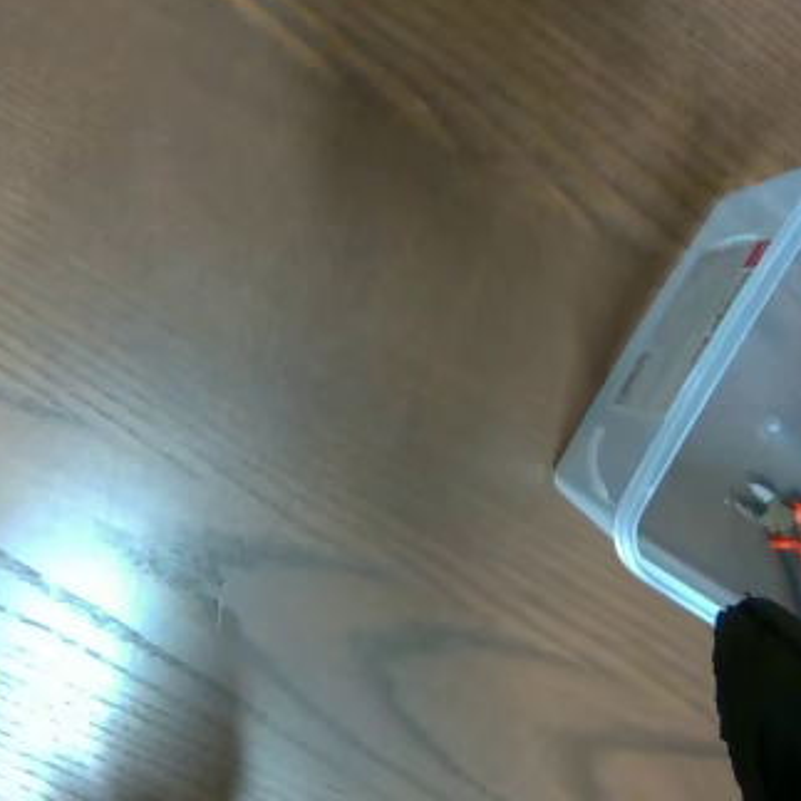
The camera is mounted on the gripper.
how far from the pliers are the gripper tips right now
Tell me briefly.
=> Straight-line range from the fingertips to the pliers: 14.2 inches.
